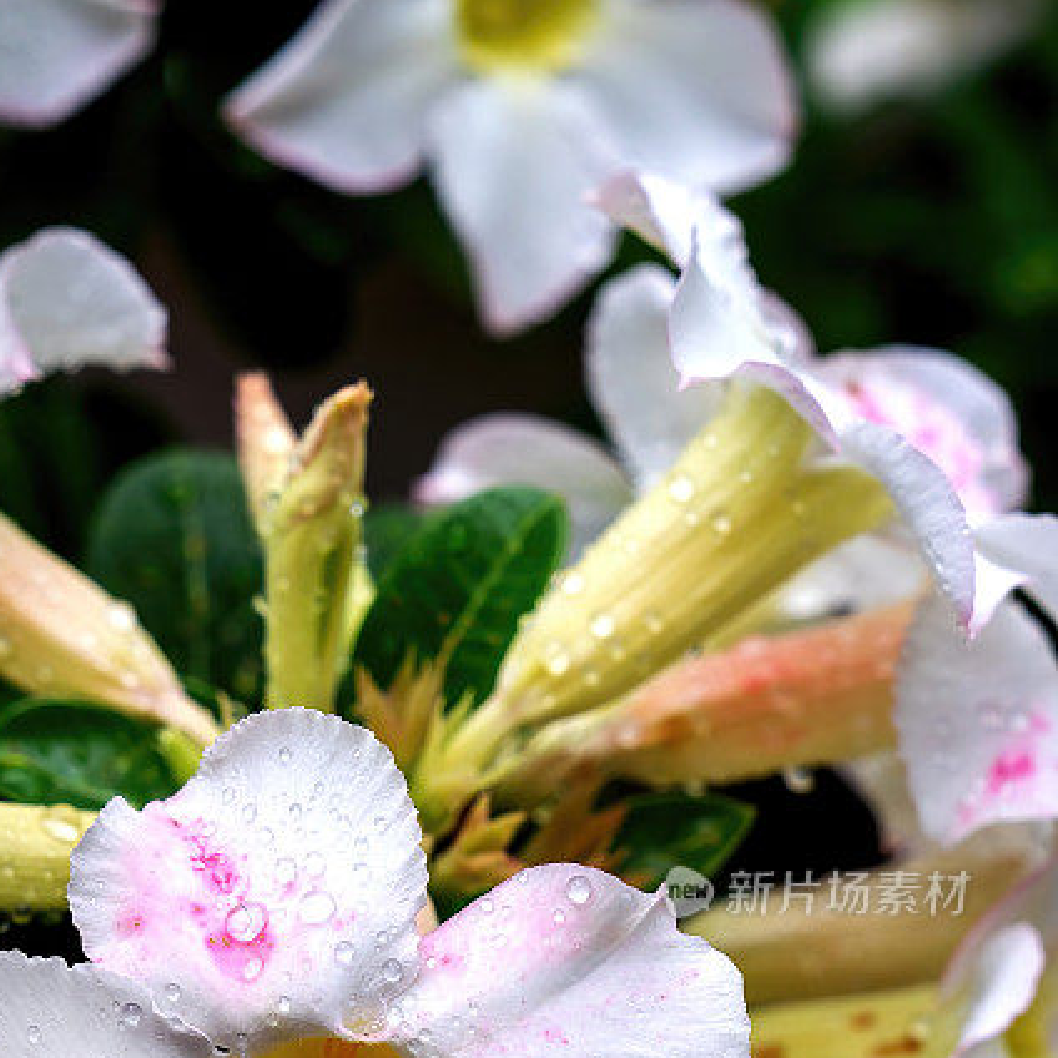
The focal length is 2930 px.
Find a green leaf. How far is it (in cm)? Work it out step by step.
Position in the image: (188, 565)
Edges: (145, 457), (245, 704)
Apparent size = √((245 - 145)² + (704 - 457)²) = 266 px
True size ≈ 2.5 cm
Depth = focal length × true size / apparent size = 2930 × 2.5 / 266 = 27.5 cm
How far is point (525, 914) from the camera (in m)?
0.198
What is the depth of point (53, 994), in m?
0.196
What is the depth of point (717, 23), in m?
0.321
